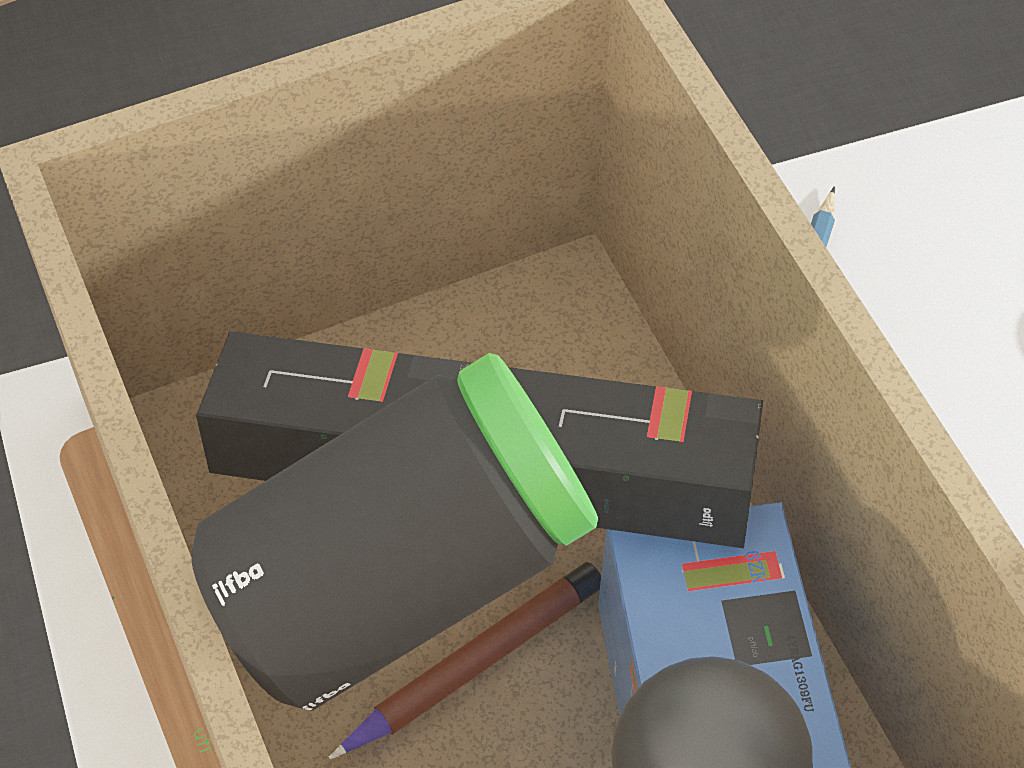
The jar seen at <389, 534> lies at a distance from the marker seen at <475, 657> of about 18.8 centimetres.
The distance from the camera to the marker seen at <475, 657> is 74.7 centimetres.
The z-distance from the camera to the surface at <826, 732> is 66.6 centimetres.
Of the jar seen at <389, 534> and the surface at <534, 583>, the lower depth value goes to the jar seen at <389, 534>.
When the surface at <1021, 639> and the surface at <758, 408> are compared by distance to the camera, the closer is the surface at <1021, 639>.
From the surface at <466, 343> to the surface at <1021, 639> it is 32.3 centimetres.
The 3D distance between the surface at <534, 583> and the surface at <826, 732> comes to 15.8 centimetres.
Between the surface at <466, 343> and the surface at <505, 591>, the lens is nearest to the surface at <505, 591>.
